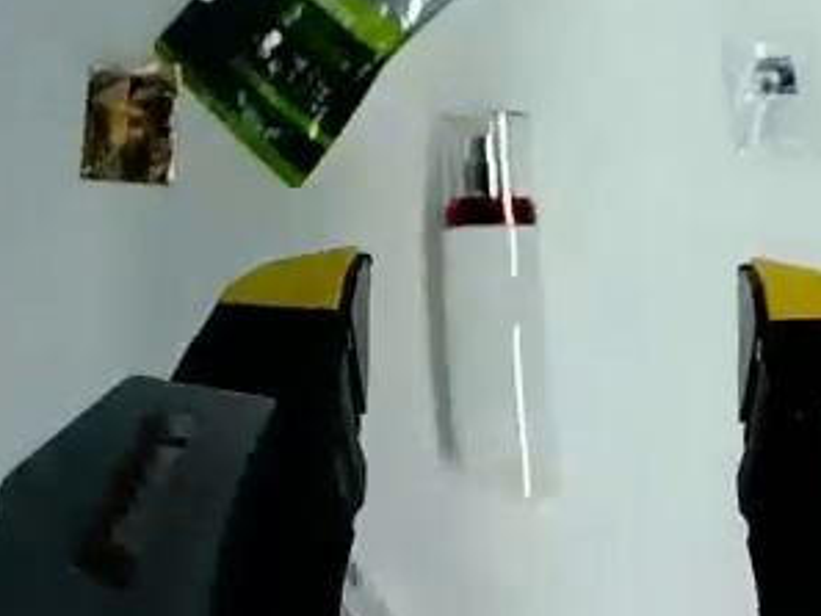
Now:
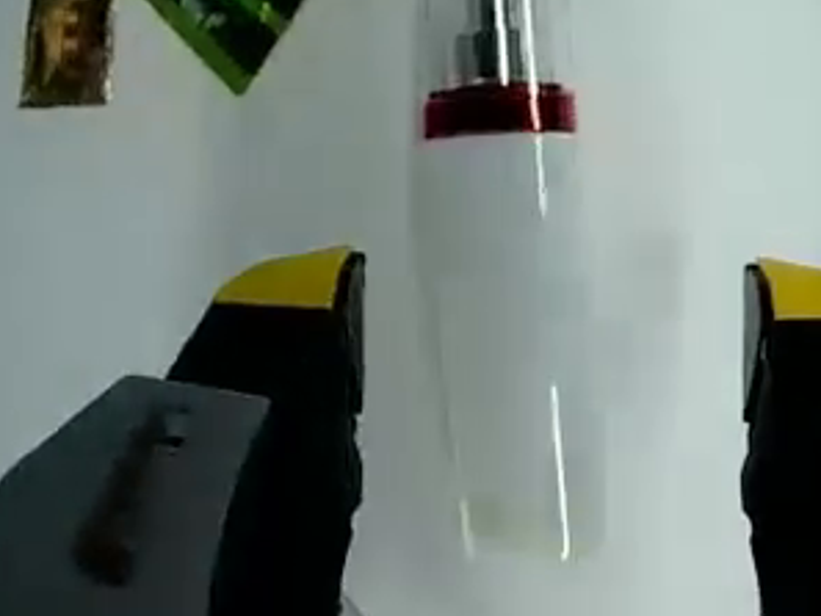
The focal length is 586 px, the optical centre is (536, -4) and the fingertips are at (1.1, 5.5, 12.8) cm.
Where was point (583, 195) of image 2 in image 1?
[542, 269]
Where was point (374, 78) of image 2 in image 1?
[396, 185]
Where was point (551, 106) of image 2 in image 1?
[524, 211]
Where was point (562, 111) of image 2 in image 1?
[531, 214]
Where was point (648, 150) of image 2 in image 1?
[585, 242]
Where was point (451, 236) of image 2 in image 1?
[451, 293]
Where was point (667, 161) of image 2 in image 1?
[598, 250]
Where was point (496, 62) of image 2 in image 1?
[487, 182]
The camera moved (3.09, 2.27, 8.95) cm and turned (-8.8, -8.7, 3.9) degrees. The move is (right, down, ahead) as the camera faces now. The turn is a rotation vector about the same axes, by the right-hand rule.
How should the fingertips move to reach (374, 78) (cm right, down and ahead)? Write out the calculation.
Match in image 1: (396, 185)
Lens distortion: small
Without the rotation = (396, 185) rotated by (8.8, 8.7, -3.9) degrees = (500, 92)
Parallax in x = 500 − 374 = 126 px
Pixels from centre = 500 − 536 = -36 px
Depth = (focal length × move right − pixels from centre × move ahead) ÷ parallax = (586 × 3.09 − (-36) × 8.95) ÷ 126 = (1810.74 − (-322.2)) ÷ 126 = 2132.94 ÷ 126 = 16.9 cm
Right of the camera ≈ -4.8 cm
Down from the camera ≈ 2.5 cm
Offset = (right, down, depth) − fingertips = (-4.8, 2.5, 16.9) − (1.1, 5.5, 12.8) = (-5.9, -3.0, 4.1) cm
Is that point where the fingertips would close? no
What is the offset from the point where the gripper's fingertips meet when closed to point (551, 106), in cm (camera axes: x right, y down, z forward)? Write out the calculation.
Match in image 1: (524, 211)
Lens distortion: small
Without the rotation = (524, 211) rotated by (8.8, 8.7, -3.9) degrees = (623, 112)
Parallax in x = 623 − 551 = 72 px
Pixels from centre = 623 − 536 = 87 px
Depth = (focal length × move right − pixels from centre × move ahead) ÷ parallax = (586 × 3.09 − 87 × 8.95) ÷ 72 = (1810.74 − 778.65) ÷ 72 = 1032.09 ÷ 72 = 14.3 cm
Right of the camera = (x − centre x) × depth ÷ focal length = (551 − 536) × 14.3 ÷ 586 = 0.4 cm
Down from the camera = (y − centre y) × depth ÷ focal length = (106 − (-4)) × 14.3 ÷ 586 = 2.7 cm
Offset = (right, down, depth) − fingertips = (0.4, 2.7, 14.3) − (1.1, 5.5, 12.8) = (-0.7, -2.8, 1.5) cm
Is that point where the fingertips would close? no
